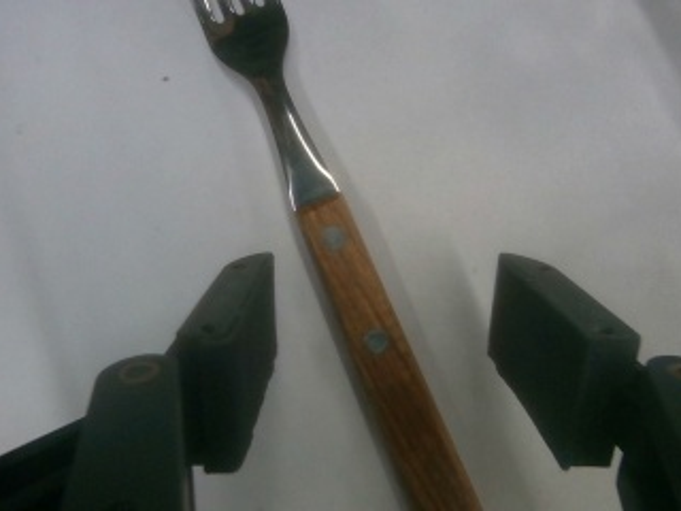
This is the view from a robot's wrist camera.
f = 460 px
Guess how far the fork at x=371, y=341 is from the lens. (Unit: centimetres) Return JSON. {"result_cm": 11.0}
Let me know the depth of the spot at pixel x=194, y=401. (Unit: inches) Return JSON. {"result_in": 2.6}
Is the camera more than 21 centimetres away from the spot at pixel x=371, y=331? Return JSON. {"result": false}
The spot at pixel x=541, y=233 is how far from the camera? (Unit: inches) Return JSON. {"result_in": 4.8}
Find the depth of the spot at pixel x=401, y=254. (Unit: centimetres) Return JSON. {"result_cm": 12.4}
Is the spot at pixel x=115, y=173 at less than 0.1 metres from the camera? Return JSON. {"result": false}
